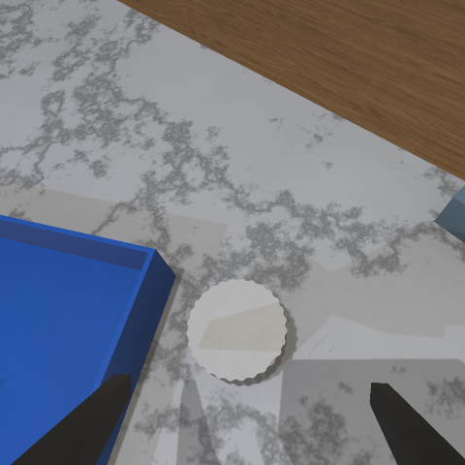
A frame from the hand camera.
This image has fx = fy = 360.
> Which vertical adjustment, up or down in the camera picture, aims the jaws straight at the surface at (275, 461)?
Down
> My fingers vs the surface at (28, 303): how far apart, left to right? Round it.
Left by 12 cm
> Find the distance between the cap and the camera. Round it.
15 cm
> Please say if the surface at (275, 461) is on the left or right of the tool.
Right
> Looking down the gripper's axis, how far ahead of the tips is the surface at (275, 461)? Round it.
3 cm
